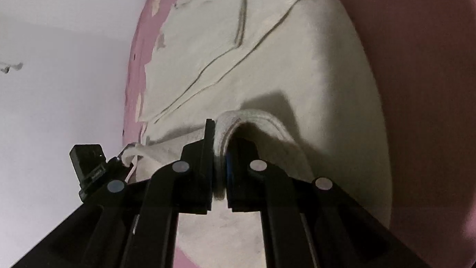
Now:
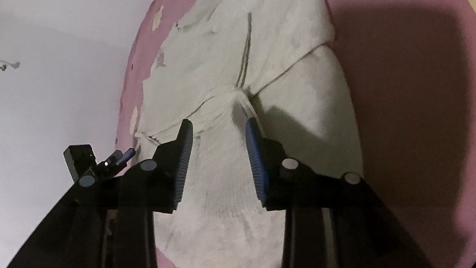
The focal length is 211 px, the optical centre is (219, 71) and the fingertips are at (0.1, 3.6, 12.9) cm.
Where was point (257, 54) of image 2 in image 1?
[255, 8]
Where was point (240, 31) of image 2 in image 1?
out of view
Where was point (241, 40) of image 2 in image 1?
out of view
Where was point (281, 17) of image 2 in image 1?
out of view
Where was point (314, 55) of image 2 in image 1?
out of view
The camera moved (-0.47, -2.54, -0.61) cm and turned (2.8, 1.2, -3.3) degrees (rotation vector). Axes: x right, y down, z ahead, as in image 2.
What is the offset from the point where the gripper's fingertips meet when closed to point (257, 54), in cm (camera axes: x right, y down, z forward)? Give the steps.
Same point in image 1: (255, 8)
Lens distortion: small
Corrected for the turn = (255, 8) rotated by (-2.8, -1.2, 3.3) degrees = (253, 21)
Parallax in y = 21 - 54 = -33 px
Pixels from centre = 21 - 71 = -50 px
Depth = (focal length · move down - pixels from centre · move ahead) / parallax = (211 · (-2.54) - (-50) · (-0.61)) / (-33) = (-535.94 - 30.5) / (-33) = -566.44 / (-33) = 17.2 cm
Right of the camera = (x - centre x) · depth / focal length = (257 - 219) · 17.2 / 211 = 3.1 cm
Down from the camera = (y - centre y) · depth / focal length = (54 - 71) · 17.2 / 211 = -1.4 cm
Offset = (right, down, depth) - fingertips = (3.1, -1.4, 17.2) - (0.1, 3.6, 12.9) = (3.0, -5.0, 4.3) cm
Would the fingertips close on that exact spot? no
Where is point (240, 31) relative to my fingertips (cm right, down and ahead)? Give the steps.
Same point in image 1: out of view, so can't triangulate
Depth ≈ 19.3 cm
Right of the camera = (x - centre x) · depth / focal length = (240 - 219) · 19.3 / 211 = 1.9 cm
Down from the camera = (y - centre y) · depth / focal length = (31 - 71) · 19.3 / 211 = -3.7 cm
Offset = (right, down, depth) - fingertips = (1.9, -3.7, 19.3) - (0.1, 3.6, 12.9) = (1.8, -7.3, 6.4) cm
Would the fingertips close on that exact spot? no
